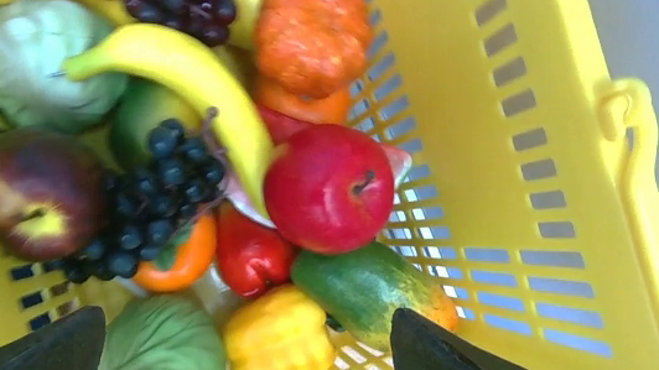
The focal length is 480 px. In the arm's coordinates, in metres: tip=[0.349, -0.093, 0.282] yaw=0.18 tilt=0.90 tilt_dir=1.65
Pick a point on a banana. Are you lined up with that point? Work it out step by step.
Banana: at (152, 51)
Going straight down, the gripper lands at: (217, 289)
Offset right in the image ≈ -0.045 m
Offset up in the image ≈ 0.150 m
Image right, in the arm's axes = (cos(yaw), sin(yaw)) = (cos(0.18), sin(0.18)) = (0.984, 0.179)
Image up, in the arm's axes = (-sin(yaw), cos(yaw)) = (-0.179, 0.984)
Move = offset right × image right + offset up × image up = -0.045 × (0.984, 0.179) + 0.150 × (-0.179, 0.984) = (-0.071, 0.140) m
Goal = tip + move = (0.349, -0.093) + (-0.071, 0.140) = (0.278, 0.047) m
Length of the move = √((-0.071)² + 0.140²) = 0.157 m
Lined up (within 0.02 m)? 0.157 ≥ 0.02, so no
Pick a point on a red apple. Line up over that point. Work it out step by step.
Red apple: at (328, 181)
Going straight down, the gripper lands at: (217, 289)
Offset right in the image ≈ 0.057 m
Offset up in the image ≈ 0.066 m
Image right, in the arm's axes = (cos(yaw), sin(yaw)) = (cos(0.18), sin(0.18)) = (0.984, 0.179)
Image up, in the arm's axes = (-sin(yaw), cos(yaw)) = (-0.179, 0.984)
Move = offset right × image right + offset up × image up = 0.057 × (0.984, 0.179) + 0.066 × (-0.179, 0.984) = (0.044, 0.075) m
Goal = tip + move = (0.349, -0.093) + (0.044, 0.075) = (0.393, -0.018) m
Length of the move = √(0.044² + 0.075²) = 0.087 m
Lined up to begin with (within 0.02 m)? 0.087 ≥ 0.02, so no
